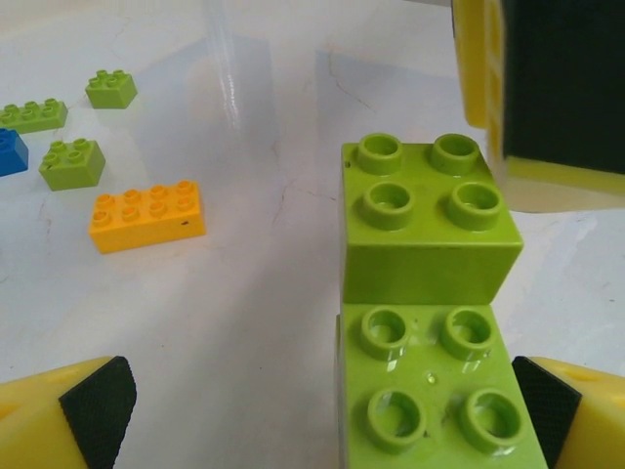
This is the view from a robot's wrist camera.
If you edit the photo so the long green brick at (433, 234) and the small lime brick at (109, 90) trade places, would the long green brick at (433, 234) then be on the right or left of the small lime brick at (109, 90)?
left
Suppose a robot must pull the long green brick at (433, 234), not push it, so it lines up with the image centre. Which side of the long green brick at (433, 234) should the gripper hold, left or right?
left
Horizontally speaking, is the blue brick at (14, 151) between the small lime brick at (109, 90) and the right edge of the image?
no
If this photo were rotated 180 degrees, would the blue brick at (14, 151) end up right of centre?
yes
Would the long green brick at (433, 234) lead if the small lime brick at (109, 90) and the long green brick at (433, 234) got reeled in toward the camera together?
yes
